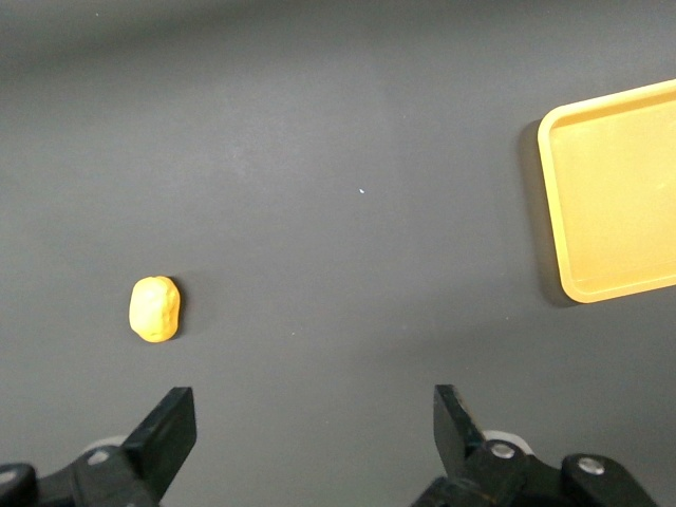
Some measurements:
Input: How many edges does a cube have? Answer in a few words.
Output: Twelve edges
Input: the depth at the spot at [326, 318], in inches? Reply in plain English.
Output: Its depth is about 23.1 inches.
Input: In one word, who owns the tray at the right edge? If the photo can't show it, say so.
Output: Unknown
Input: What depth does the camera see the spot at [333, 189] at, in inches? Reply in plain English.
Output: Roughly 22.2 inches.
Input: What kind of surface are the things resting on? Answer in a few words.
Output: A plain grey surface
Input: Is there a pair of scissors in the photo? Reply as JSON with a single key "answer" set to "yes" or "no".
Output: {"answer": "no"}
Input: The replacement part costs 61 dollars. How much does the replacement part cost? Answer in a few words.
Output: 61 dollars
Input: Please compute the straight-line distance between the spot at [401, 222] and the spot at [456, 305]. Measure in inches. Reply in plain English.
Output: Roughly 5.6 inches in a straight line.
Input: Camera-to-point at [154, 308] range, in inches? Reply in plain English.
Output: Close to 21.5 inches.
